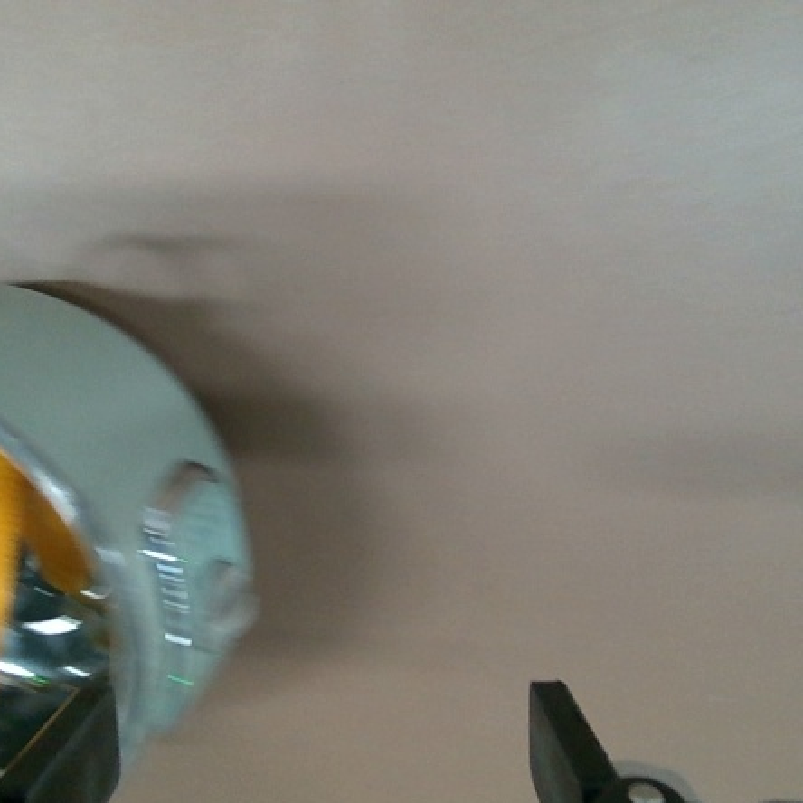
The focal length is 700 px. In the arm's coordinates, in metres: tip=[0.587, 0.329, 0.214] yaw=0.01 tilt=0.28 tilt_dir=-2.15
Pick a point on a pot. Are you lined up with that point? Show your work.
Pot: at (161, 525)
Where the gripper would land: (413, 410)
Error right in the picture ≈ -0.093 m
Error up in the picture ≈ -0.020 m
Picture right, in the arm's axes = (cos(yaw), sin(yaw)) = (cos(0.01), sin(0.01)) = (1.000, 0.010)
Picture up, in the arm's axes = (-sin(yaw), cos(yaw)) = (-0.010, 1.000)
Move = error right × picture right + error up × picture up = -0.093 × (1.000, 0.010) + (-0.020) × (-0.010, 1.000) = (-0.093, -0.021) m
Goal = tip + move = (0.587, 0.329) + (-0.093, -0.021) = (0.494, 0.308) m
Distance to move = √((-0.093)² + (-0.021)²) = 0.095 m
Lined up (within 0.02 m)? 0.095 ≥ 0.02, so no
